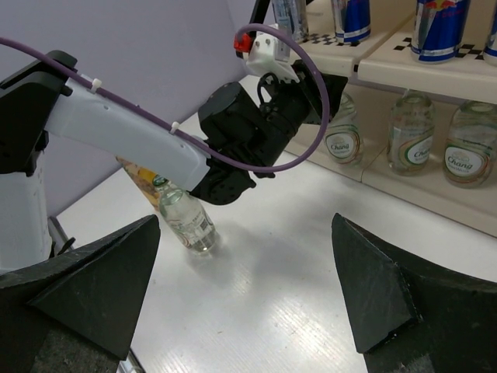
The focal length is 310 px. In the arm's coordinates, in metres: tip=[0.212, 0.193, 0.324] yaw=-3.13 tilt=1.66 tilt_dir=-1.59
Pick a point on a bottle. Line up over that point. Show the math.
Bottle: pixel (413, 112)
Spot straight below the gripper: below the picture
Error right in the picture ≈ 0.187 m
Error up in the picture ≈ 0.291 m
Picture right, in the arm's axes = (cos(yaw), sin(yaw)) = (cos(-3.13), sin(-3.13)) = (-1.000, -0.012)
Picture up, in the arm's axes = (-sin(yaw), cos(yaw)) = (0.012, -1.000)
Move = error right · picture right + error up · picture up = 0.187 · (-1.000, -0.012) + 0.291 · (0.012, -1.000) = (-0.184, -0.293) m
Target = tip + move = (0.212, 0.193) + (-0.184, -0.293) = (0.028, -0.100) m
Length of the move = √((-0.184)² + (-0.293)²) = 0.346 m
Lined up to begin with (within 0.02 m)? 0.346 ≥ 0.02, so no
